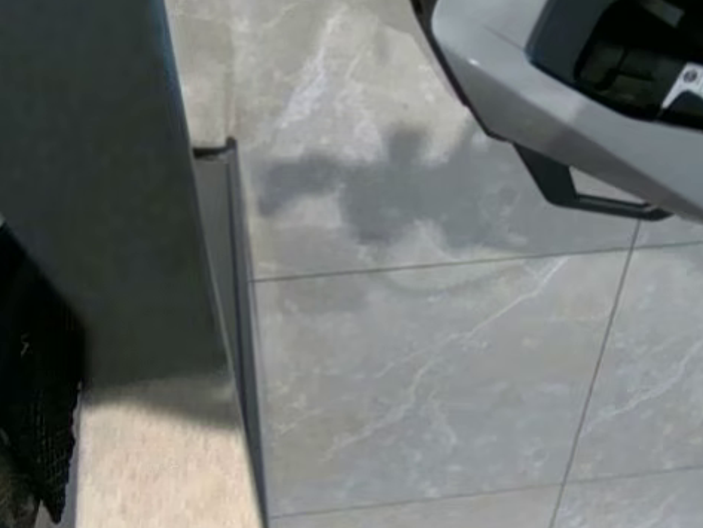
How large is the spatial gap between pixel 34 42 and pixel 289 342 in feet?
4.477

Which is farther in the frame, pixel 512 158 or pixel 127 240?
pixel 512 158

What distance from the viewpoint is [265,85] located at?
1125 mm

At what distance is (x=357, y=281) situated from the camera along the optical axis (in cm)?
136.1

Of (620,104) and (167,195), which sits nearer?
(167,195)

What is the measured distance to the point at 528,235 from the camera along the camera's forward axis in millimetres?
1319

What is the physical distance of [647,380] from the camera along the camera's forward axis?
1.575 meters

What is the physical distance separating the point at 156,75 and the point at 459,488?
1.745 metres

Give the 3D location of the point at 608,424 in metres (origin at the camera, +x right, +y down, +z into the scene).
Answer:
(0.447, 0.278, 1.656)

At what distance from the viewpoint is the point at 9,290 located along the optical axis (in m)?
0.092

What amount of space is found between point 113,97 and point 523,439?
1641 millimetres

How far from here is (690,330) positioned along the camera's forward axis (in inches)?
58.93

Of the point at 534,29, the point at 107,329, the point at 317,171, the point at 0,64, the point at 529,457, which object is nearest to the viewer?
the point at 0,64

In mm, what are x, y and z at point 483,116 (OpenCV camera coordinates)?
(119, -133, 860)

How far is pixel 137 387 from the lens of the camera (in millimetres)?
116

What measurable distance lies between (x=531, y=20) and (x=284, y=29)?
0.367 metres

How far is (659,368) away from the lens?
155.9 cm

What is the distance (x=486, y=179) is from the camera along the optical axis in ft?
4.082

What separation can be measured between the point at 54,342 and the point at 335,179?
3.731 feet

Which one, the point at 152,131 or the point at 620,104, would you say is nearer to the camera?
the point at 152,131

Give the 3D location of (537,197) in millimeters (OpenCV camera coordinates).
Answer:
(247, -90, 1271)

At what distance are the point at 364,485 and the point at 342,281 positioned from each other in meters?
0.525

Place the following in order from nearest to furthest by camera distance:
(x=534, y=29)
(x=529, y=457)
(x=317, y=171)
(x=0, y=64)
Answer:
1. (x=0, y=64)
2. (x=534, y=29)
3. (x=317, y=171)
4. (x=529, y=457)
